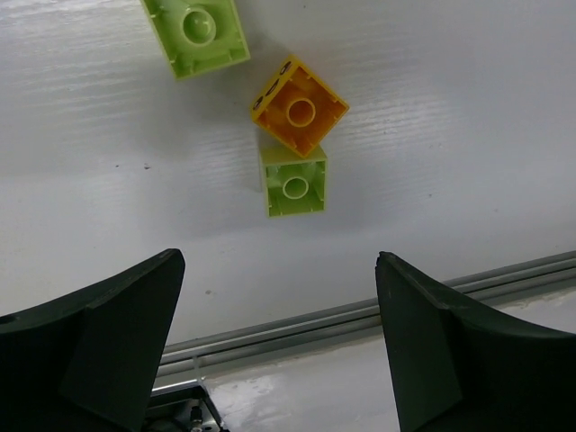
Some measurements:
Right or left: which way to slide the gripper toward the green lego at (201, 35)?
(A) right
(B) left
(B) left

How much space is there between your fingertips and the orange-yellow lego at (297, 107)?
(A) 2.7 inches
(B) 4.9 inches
(A) 2.7 inches

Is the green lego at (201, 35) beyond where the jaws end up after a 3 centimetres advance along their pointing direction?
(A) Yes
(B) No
(A) Yes

